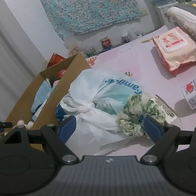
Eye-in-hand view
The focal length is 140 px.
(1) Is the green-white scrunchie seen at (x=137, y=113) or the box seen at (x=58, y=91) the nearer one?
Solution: green-white scrunchie
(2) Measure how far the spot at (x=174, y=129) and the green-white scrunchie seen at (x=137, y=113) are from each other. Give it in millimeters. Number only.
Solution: 151
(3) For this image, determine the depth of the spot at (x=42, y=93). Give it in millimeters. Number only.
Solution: 590
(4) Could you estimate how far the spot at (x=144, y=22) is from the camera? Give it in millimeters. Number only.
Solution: 1572
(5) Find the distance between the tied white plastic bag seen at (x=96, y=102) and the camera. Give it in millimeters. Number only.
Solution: 263
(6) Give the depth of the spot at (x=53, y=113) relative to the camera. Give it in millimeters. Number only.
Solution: 344
